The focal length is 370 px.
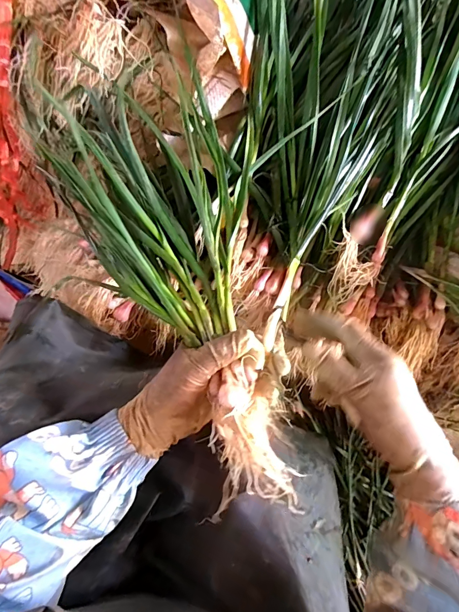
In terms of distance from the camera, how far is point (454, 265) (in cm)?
43.6

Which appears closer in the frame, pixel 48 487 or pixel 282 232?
pixel 48 487

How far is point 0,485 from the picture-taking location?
0.890 feet

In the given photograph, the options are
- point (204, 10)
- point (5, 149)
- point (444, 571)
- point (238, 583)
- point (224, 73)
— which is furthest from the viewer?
point (5, 149)

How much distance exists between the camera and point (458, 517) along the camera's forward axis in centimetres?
25.6

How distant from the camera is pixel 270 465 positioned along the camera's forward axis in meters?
0.264

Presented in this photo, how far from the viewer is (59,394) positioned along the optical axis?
0.344 m

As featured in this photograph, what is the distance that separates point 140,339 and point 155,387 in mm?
192

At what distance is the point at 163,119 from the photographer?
0.457 meters

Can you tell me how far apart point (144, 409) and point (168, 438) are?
33mm

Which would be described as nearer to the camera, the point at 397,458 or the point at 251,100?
the point at 397,458

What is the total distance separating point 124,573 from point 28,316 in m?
0.267

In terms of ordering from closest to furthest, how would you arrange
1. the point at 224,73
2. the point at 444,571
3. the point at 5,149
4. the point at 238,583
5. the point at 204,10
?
the point at 444,571 < the point at 238,583 < the point at 204,10 < the point at 224,73 < the point at 5,149

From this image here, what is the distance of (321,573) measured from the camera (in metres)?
0.413

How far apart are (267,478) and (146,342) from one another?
27.1 centimetres

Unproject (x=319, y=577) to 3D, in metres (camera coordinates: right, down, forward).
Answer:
(0.098, 0.298, 0.404)

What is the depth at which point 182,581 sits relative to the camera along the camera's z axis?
1.070 ft

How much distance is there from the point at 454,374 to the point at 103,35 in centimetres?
55.0

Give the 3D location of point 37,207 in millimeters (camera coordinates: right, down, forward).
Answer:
(-321, -166, 619)

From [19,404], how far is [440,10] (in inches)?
24.56

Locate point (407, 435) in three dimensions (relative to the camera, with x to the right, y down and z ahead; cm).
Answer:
(13.1, 9.5, 27.1)

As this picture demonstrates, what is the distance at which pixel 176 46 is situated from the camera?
405mm

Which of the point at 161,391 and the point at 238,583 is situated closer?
the point at 161,391
